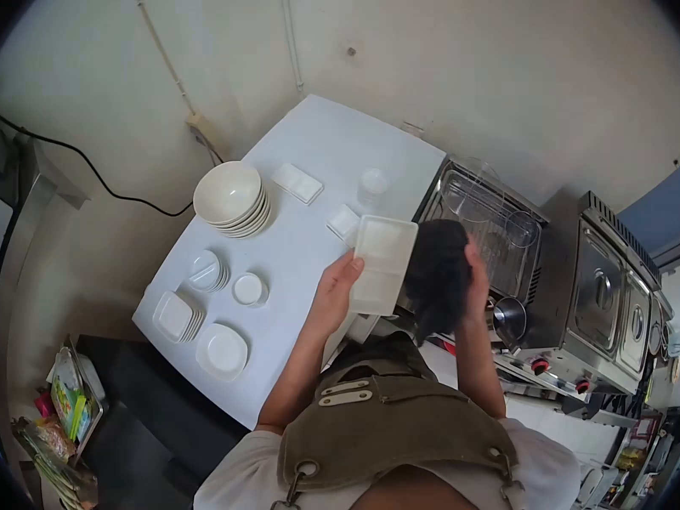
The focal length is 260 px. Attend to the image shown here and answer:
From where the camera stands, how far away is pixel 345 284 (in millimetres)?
294

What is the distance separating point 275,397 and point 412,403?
21.1cm

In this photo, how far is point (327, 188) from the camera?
0.657 meters

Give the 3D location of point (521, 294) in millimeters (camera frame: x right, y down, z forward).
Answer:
(546, 119, 642)

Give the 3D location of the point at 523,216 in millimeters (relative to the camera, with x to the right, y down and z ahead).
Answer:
(605, -127, 699)

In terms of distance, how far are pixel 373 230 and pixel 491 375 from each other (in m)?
0.285

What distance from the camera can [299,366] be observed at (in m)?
0.329

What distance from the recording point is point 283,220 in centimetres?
62.1

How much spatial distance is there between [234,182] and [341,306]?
36.5 cm

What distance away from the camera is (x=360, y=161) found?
2.307 feet

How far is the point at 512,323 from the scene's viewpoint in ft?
1.909

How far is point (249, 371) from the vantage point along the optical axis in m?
0.524

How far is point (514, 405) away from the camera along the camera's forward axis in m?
1.203

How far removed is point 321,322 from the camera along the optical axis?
1.005 feet

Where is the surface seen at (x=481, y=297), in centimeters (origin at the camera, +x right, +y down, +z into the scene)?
(17.9, 5.4, 29.3)
